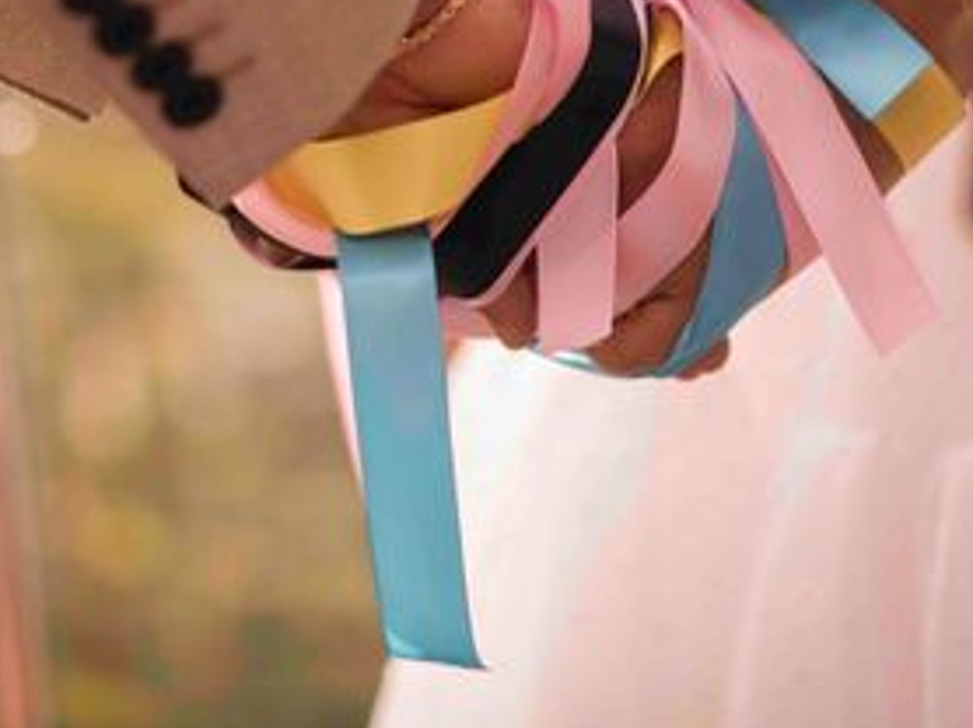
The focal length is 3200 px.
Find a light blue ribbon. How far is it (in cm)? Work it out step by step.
Position in the image: (418, 327)
Edges: (369, 516), (880, 12)
Apparent size = sqrt((880 - 369)^2 + (516 - 12)^2) = 718 px
Actual size ≈ 17.5 cm
Distance = focal length * actual size / apparent size = 3200 * 17.5 / 718 = 78.0 cm
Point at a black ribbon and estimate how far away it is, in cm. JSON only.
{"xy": [610, 26], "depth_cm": 79.5}
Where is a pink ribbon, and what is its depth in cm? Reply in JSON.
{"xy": [705, 117], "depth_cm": 81.6}
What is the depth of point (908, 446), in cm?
99.6
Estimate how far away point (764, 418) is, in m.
1.050
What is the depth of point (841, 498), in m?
0.987
